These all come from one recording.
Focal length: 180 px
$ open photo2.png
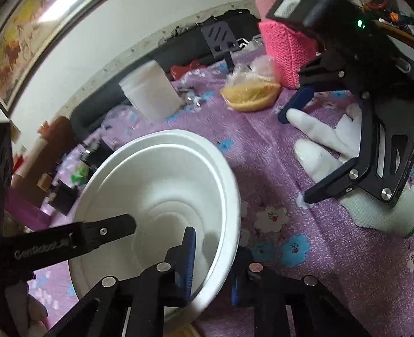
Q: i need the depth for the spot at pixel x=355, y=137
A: 11.9 centimetres
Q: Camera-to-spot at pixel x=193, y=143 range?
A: 12.9 centimetres
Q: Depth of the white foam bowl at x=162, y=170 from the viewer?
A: 16.0 centimetres
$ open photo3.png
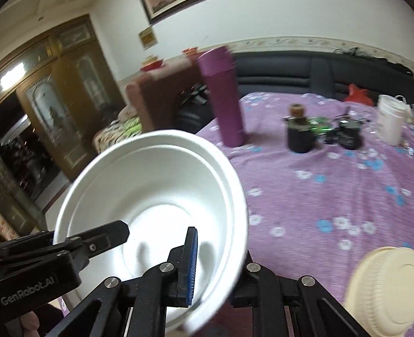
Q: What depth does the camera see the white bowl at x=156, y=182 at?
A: 15.2 centimetres
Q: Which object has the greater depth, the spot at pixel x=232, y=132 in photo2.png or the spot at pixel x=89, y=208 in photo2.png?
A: the spot at pixel x=232, y=132 in photo2.png
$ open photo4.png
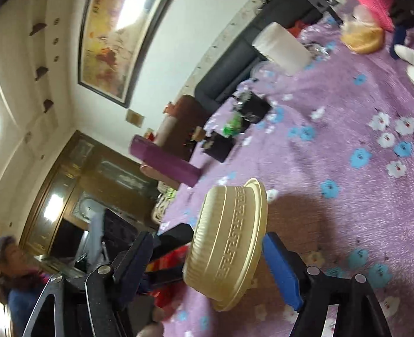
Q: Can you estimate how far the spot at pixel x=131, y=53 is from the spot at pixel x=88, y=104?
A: 138.8 centimetres
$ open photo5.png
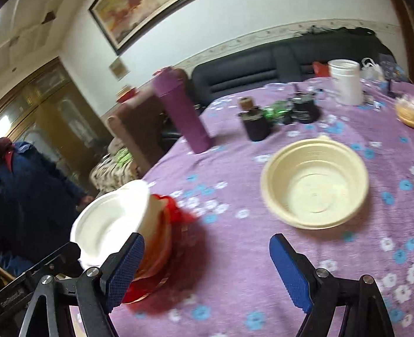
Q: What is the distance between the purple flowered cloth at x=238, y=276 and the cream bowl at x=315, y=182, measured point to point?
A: 17.3 centimetres
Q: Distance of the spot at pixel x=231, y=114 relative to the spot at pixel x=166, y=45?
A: 164.2 centimetres
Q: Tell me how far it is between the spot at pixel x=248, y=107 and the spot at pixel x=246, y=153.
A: 9.9 centimetres
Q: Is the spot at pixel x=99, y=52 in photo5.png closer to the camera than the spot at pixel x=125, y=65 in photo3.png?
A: yes
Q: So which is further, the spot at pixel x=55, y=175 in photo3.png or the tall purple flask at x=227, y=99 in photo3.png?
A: the spot at pixel x=55, y=175 in photo3.png
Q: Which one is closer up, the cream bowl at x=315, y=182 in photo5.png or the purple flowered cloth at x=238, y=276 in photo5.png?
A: the purple flowered cloth
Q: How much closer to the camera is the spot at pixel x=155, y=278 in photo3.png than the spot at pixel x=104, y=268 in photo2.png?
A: 5.6 centimetres
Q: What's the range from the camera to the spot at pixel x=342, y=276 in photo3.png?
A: 14.2 centimetres
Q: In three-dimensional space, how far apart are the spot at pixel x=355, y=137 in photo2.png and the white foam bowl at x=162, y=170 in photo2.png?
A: 17.9 centimetres
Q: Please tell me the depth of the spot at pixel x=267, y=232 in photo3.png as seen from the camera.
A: 22.6 centimetres
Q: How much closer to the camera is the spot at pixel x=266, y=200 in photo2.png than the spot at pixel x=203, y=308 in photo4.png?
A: 7.0 centimetres
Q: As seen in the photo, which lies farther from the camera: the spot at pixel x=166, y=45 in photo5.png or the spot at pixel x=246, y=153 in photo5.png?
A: the spot at pixel x=166, y=45 in photo5.png
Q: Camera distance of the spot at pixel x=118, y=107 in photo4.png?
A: 236.9 centimetres
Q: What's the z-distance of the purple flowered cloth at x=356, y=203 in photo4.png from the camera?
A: 12.4 centimetres
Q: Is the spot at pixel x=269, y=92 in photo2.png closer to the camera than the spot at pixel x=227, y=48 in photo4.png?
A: yes
